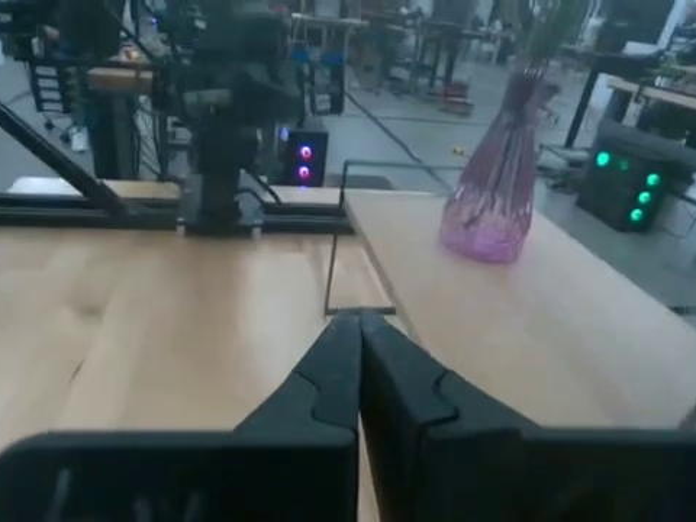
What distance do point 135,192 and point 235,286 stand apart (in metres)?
0.302

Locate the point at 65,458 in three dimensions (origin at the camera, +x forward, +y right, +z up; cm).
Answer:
(3.3, -2.1, -1.5)

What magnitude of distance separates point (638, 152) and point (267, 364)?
10.754ft

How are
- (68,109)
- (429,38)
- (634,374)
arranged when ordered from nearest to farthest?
(634,374)
(68,109)
(429,38)

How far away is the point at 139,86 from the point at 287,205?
49.22 inches

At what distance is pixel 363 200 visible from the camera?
1.471 feet

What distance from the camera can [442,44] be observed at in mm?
4175

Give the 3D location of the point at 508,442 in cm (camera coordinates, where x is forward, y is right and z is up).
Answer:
(4.2, 1.4, -1.6)

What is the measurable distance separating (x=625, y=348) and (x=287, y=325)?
0.315 m

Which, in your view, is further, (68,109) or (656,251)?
(656,251)

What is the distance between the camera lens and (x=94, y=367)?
1.352 ft

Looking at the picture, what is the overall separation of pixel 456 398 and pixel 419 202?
1.314 ft

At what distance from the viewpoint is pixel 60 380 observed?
393 millimetres

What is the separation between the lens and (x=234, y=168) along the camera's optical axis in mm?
631

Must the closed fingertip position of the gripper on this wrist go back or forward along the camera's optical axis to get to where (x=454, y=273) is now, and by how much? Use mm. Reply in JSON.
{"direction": "forward", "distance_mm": 235}

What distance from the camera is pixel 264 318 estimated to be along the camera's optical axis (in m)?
0.509

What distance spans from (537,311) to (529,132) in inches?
5.03

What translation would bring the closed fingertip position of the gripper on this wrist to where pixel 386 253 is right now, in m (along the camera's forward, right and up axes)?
(0.253, 0.025, 0.024)

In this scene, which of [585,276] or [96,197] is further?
[96,197]

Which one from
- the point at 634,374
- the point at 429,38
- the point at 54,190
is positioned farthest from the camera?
the point at 429,38

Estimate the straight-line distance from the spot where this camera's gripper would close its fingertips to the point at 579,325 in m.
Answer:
0.241

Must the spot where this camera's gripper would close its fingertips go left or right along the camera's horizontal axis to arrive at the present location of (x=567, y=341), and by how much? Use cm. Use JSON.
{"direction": "right", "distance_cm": 12.6}

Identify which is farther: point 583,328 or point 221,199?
point 221,199

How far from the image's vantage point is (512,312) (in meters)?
0.307

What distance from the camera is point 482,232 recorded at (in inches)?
14.35

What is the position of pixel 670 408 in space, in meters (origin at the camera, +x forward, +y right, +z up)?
(0.249, 0.163, -0.075)

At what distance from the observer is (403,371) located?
7.6 cm
